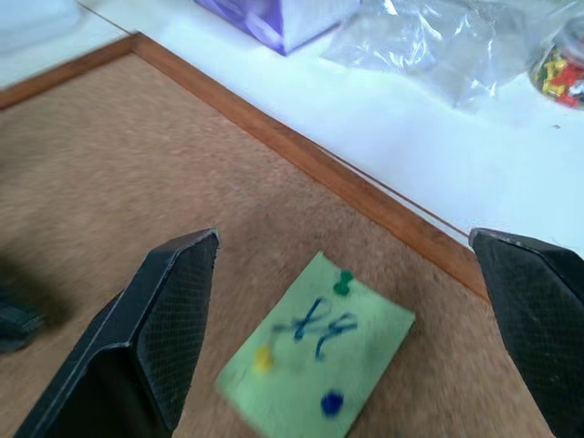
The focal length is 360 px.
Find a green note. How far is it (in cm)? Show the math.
Pixel: (358, 328)
Endpoints: (261, 323), (369, 394)
Size in pixels = √((369 - 261)² + (394 - 323)²) = 129 px
True size ≈ 5.2 cm
Depth = focal length × true size / size in pixels = 360 × 5.2 / 129 = 14.5 cm
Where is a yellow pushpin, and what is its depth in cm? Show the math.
Pixel: (262, 360)
Endpoints: (263, 345), (263, 373)
Size in pixels = 373 - 345 = 28 px
True size ≈ 1.1 cm
Depth = focal length × true size / size in pixels = 360 × 1.1 / 28 = 14.1 cm
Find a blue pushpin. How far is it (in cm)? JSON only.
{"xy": [331, 403], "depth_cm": 13.7}
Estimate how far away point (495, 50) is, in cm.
28.9
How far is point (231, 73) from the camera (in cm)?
27.3
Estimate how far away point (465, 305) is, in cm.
16.5
